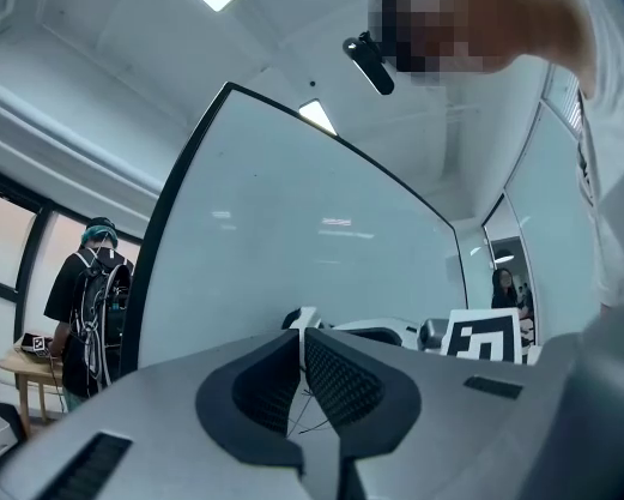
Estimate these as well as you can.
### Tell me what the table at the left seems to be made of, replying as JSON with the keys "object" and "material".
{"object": "table", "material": "wood"}

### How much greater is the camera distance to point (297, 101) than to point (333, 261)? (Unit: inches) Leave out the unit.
52.7

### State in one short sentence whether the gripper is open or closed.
The gripper is closed or very nearly so.

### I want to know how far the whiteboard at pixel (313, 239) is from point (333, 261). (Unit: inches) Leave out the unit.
2.2

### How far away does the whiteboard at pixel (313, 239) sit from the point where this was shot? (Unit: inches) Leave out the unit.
12.0

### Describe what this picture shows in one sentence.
A wide-angle view from a gripper shows a large, dark-framed board in a bright room, with a person wearing a backpack at a wooden table on the left, a long-haired person in the background on the right, and someone's blurred hand overhead.

